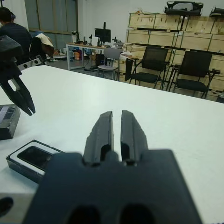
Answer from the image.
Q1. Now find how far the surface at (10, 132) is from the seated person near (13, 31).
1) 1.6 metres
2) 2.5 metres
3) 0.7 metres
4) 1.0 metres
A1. 2)

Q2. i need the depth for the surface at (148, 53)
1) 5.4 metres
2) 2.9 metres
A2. 2)

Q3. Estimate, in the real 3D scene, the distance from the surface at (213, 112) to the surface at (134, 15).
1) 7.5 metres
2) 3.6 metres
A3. 2)

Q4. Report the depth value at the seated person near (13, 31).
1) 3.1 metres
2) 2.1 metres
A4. 2)

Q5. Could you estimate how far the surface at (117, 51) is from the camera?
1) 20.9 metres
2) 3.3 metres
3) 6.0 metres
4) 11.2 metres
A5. 2)

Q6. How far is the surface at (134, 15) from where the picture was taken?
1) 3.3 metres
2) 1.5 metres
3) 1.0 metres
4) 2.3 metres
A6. 1)

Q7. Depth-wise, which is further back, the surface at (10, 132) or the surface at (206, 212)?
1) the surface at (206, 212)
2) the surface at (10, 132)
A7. 2)

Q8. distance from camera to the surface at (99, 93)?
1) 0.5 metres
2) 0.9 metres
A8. 1)

